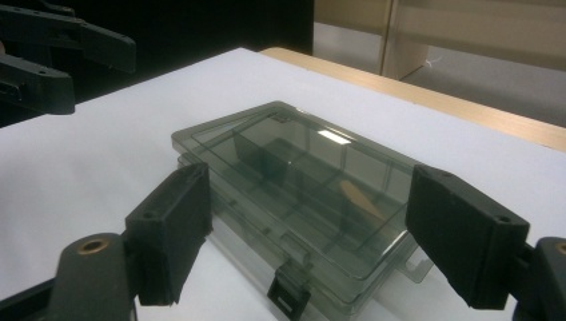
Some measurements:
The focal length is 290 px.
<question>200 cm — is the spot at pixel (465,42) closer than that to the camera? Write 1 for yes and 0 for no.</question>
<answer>1</answer>
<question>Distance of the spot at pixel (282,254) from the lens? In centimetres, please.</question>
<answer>18.6 cm</answer>
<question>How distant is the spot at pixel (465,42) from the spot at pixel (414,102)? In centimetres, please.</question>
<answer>132.0 cm</answer>
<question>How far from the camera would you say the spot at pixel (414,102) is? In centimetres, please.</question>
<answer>44.9 cm</answer>
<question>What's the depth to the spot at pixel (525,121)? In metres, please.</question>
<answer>0.390 m</answer>
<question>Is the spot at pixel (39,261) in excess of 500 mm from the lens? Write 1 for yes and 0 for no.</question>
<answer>0</answer>
